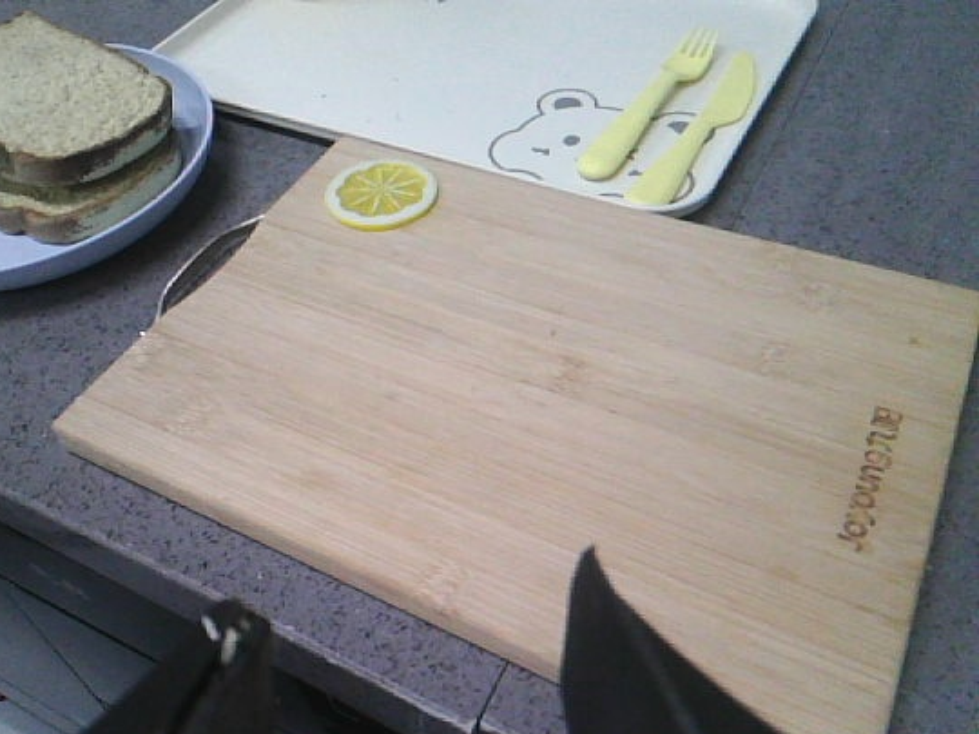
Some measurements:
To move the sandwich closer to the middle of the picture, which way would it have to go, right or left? right
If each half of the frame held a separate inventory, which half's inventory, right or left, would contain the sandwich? left
